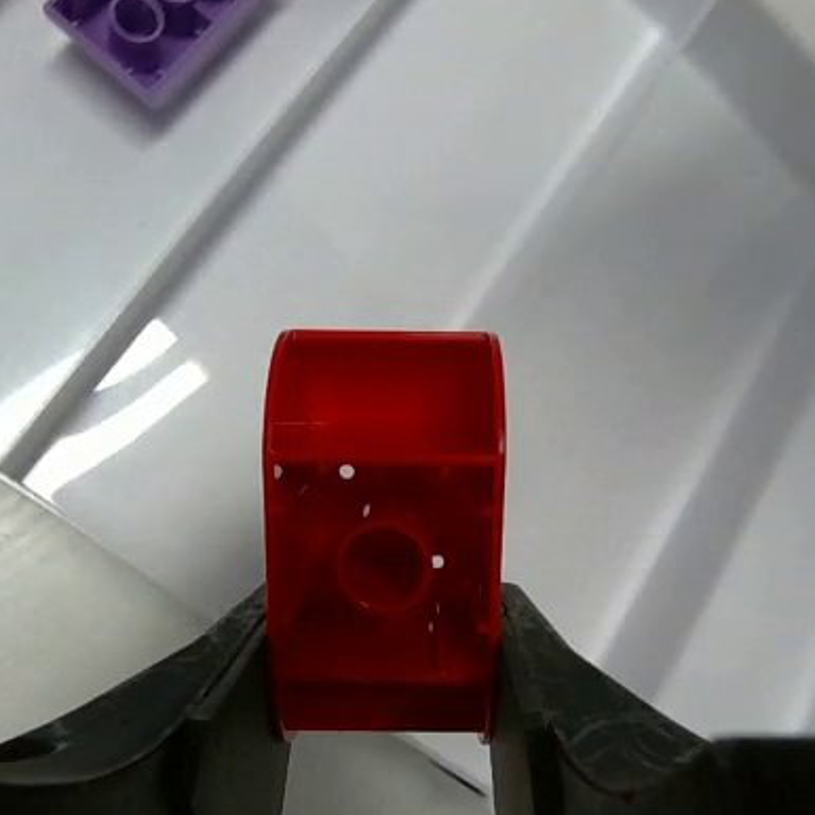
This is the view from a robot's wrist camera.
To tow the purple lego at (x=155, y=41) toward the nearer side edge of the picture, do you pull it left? yes
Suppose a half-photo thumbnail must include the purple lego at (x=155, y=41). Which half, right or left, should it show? left
